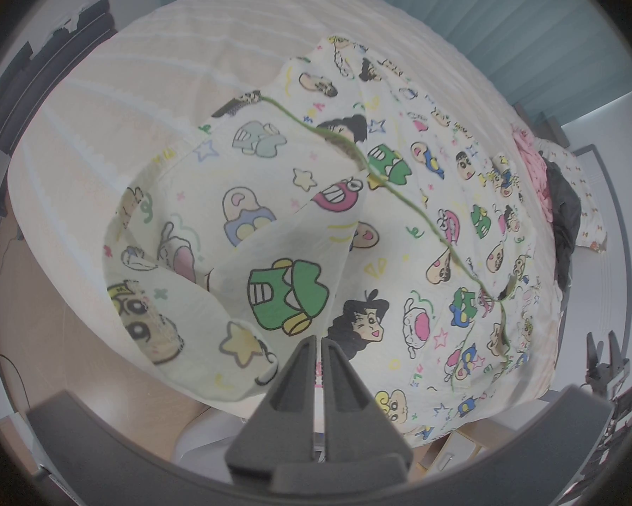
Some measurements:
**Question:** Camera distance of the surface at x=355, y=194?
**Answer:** 131 mm.

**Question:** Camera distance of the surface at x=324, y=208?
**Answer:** 120 mm.

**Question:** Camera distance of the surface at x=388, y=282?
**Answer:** 152 mm.

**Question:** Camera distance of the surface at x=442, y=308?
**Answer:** 165 mm.

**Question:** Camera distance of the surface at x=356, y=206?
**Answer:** 126 mm.

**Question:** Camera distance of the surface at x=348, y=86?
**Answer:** 164 mm.

